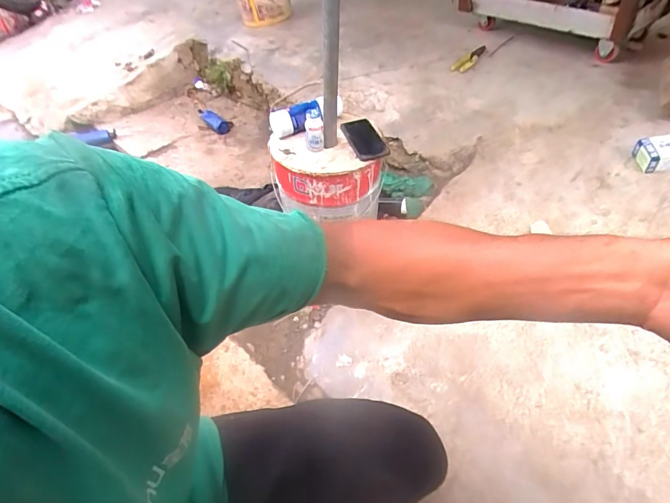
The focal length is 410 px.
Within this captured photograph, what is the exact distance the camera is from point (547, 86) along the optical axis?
1.396 meters

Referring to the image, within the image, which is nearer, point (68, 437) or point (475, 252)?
point (68, 437)

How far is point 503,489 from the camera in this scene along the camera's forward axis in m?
0.738

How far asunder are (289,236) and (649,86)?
4.922 ft

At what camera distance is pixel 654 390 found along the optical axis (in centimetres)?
76.1

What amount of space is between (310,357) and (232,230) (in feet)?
2.494

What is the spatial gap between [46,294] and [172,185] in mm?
93

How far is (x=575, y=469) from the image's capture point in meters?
0.717

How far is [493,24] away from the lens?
172.0 centimetres

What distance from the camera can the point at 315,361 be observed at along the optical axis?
970 mm

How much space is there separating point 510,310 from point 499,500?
59.0 cm

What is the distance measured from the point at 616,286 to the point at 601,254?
0.078ft

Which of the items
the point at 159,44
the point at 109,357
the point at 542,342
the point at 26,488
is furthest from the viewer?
the point at 159,44

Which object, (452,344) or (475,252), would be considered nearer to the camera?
(475,252)

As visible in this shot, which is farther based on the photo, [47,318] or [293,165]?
[293,165]

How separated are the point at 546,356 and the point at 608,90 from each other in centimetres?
99.7

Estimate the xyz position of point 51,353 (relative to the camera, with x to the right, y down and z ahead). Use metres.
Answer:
(-0.131, 0.047, 0.188)

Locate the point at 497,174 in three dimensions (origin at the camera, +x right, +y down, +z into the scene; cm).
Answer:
(46.7, -22.1, 116.8)

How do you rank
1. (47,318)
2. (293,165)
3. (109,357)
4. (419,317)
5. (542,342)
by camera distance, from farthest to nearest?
1. (293,165)
2. (542,342)
3. (419,317)
4. (109,357)
5. (47,318)

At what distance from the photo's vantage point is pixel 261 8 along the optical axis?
2.377 metres

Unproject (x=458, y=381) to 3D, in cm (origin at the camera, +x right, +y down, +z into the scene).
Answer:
(25.6, 27.1, 84.3)

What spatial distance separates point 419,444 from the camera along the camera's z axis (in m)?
0.593

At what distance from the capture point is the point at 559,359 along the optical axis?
32.73 inches
